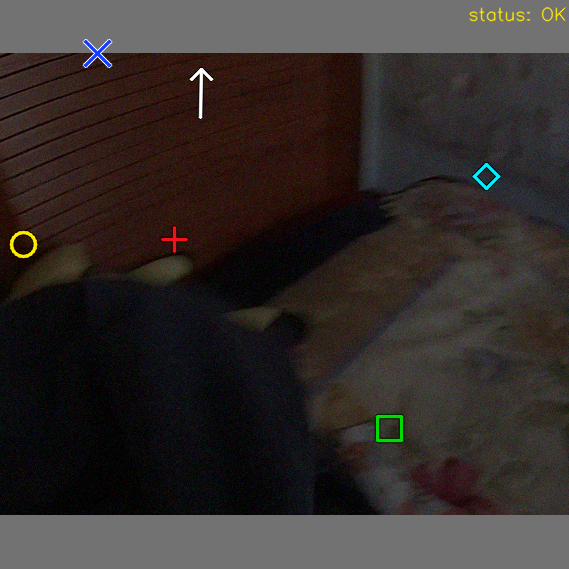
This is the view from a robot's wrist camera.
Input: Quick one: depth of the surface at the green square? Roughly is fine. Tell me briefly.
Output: Maybe 23 in.
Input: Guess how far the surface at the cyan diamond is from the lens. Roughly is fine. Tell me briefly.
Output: Looks like 66 in.
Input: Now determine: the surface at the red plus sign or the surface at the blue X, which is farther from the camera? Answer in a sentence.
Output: The surface at the red plus sign is more distant.
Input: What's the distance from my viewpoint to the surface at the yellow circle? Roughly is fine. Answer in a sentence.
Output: The camera is 22 in from the surface at the yellow circle.
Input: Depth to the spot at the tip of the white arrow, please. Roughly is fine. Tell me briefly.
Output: Maybe 27 in.
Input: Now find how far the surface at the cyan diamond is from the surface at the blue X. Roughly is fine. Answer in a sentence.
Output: My estimate is 60 in.
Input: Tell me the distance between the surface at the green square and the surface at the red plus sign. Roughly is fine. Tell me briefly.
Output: Looks like 17 in.
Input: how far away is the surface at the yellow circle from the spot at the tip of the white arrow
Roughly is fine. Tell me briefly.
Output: Roughly 14 in in a straight line.
